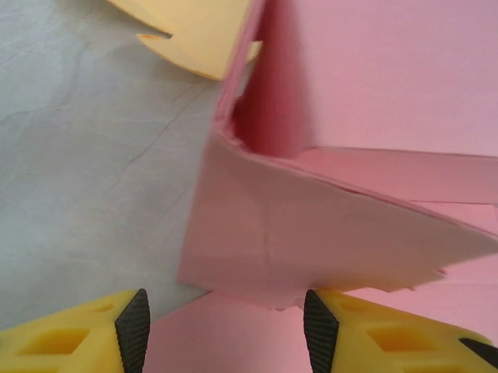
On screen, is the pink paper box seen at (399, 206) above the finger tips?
Yes.

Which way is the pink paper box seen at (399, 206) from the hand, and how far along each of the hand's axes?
You'd move 27 mm right, 46 mm up and 23 mm back.

